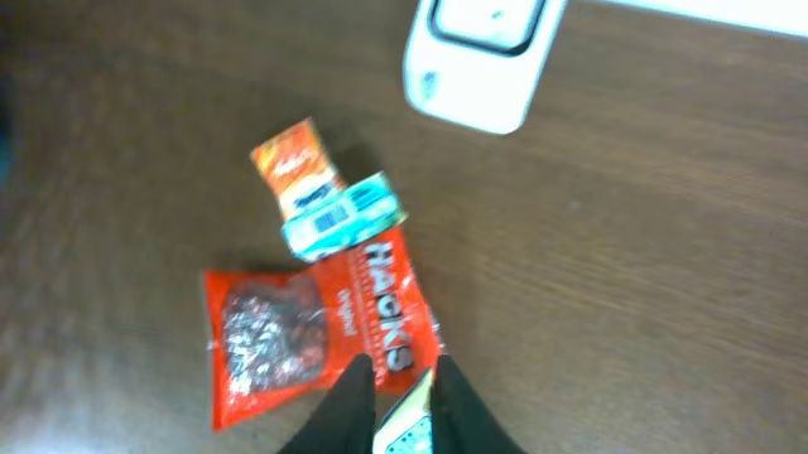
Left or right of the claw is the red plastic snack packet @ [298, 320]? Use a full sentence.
To bring the tool in line with the red plastic snack packet @ [298, 320], nudge it left.

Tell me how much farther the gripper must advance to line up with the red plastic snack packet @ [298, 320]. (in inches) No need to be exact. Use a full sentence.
In the pointing direction, the distance still to close between the jaws and the red plastic snack packet @ [298, 320] is 6 inches.

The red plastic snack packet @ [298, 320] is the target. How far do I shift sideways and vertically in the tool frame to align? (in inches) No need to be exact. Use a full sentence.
The alignment correction needed for the red plastic snack packet @ [298, 320] in gripper coordinates is 3 inches to the left and 4 inches down.

